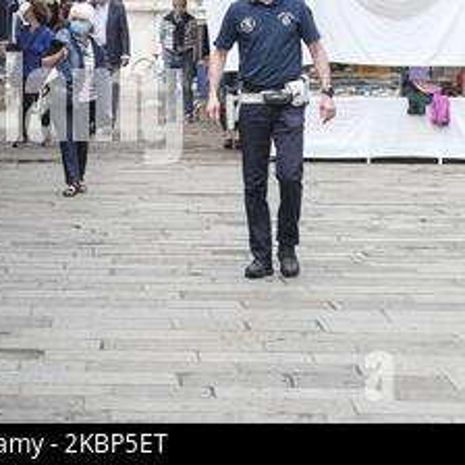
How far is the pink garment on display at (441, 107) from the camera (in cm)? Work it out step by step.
Edge pixels: (440, 92), (440, 127)
True span ~ 35.1 cm
Apparent span = 127 - 92 = 35 px
Focal length ~ 1460 px
Distance from the camera = focal length * true span / apparent span = 1460 * 35.1 / 35 = 1464.2 cm
